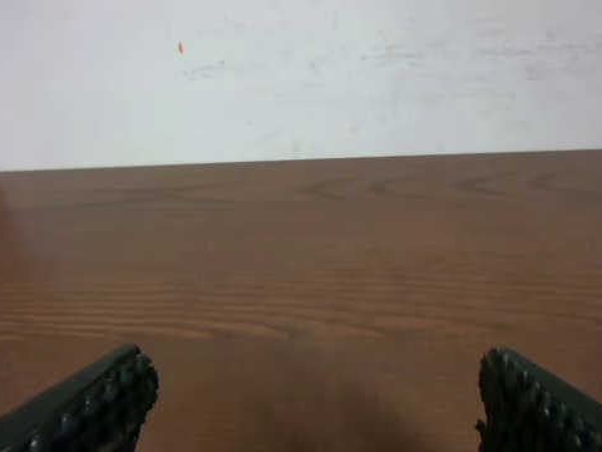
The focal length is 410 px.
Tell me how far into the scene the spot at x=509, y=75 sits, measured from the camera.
53.0 centimetres

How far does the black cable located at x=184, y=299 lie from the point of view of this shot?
No black cable in view, so I can't say.

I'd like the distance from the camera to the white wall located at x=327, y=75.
54.5 centimetres

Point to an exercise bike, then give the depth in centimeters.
No exercise bike in view, so I can't say.

